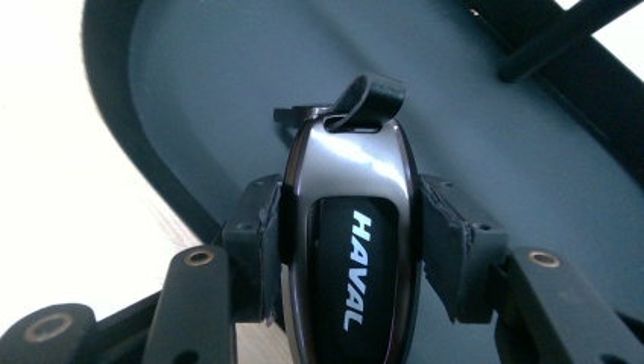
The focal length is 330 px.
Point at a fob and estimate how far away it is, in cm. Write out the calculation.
Position in the image: (350, 238)
Opposite edges: (281, 218), (413, 218)
Apparent span = 413 - 281 = 132 px
Real span ≈ 3.2 cm
Depth = focal length * real span / apparent span = 330 * 3.2 / 132 = 8.0 cm
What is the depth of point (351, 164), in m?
0.079
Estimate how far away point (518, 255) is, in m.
0.065
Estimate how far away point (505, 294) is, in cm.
6.5
